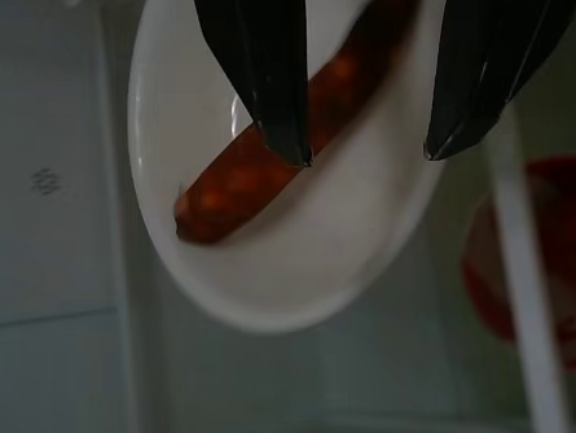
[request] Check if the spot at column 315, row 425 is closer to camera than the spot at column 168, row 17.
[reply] no
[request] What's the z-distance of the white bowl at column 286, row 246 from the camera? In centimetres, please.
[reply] 19.5
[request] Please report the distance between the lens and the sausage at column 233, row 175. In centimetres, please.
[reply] 17.6
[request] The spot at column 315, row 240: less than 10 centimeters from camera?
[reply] no
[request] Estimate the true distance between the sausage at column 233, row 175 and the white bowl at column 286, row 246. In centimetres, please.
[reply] 3.6
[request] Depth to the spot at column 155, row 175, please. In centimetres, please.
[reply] 22.1
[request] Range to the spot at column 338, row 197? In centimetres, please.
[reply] 18.7
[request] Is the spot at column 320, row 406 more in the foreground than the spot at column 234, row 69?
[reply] no
